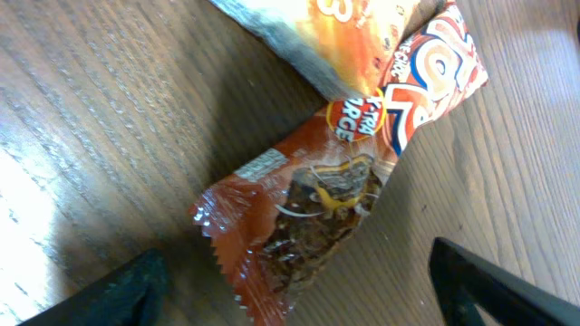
In this image, the depth of the surface at (x=24, y=178) is roughly 3 inches.
Between the surface at (x=517, y=45) and the surface at (x=32, y=117), the one more in the foreground is the surface at (x=32, y=117).
From the viewpoint of this photo, the surface at (x=372, y=74) is 4 inches away.
Taking depth into account, the surface at (x=145, y=101) and the surface at (x=191, y=167) are 1 inch apart.
The estimated depth of the surface at (x=145, y=101) from the camera is 4 inches.
The distance from the camera to the surface at (x=191, y=167) is 4 inches.
